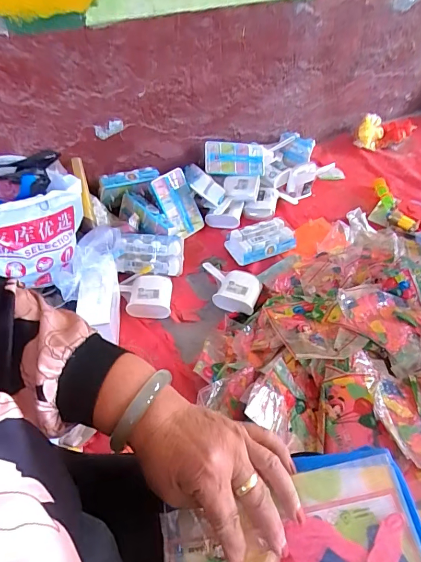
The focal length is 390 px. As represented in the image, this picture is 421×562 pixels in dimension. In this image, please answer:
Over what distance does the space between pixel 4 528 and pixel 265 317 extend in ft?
2.56

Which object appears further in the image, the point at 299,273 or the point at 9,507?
the point at 299,273

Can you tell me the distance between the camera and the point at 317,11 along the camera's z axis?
42.98 inches

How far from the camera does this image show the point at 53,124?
37.15 inches

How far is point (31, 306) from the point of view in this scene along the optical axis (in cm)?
33.2

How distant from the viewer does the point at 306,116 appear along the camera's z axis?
1365mm

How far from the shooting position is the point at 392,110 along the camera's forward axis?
1.63 meters

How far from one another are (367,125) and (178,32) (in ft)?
2.82

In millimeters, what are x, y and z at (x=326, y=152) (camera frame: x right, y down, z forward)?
(435, -485, 1459)

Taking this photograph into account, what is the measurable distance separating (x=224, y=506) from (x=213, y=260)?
84.9cm

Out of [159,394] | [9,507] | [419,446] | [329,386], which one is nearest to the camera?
[9,507]

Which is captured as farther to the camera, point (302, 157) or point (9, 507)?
point (302, 157)

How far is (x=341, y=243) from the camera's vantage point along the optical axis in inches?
44.33

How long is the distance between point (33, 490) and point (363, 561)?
0.783 feet

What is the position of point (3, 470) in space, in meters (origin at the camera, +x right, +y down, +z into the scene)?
(-0.100, 0.091, 0.188)

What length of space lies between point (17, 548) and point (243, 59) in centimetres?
115.4

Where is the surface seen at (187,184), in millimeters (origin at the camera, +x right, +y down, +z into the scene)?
(-64, -270, 1088)

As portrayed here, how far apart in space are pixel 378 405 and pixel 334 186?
0.85 metres

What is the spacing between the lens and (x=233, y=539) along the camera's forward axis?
0.884 feet

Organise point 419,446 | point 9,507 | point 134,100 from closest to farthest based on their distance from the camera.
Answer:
point 9,507 < point 419,446 < point 134,100

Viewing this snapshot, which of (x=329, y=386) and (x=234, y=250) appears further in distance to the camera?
(x=234, y=250)

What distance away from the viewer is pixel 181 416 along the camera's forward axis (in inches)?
11.93

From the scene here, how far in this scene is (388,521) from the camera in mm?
294
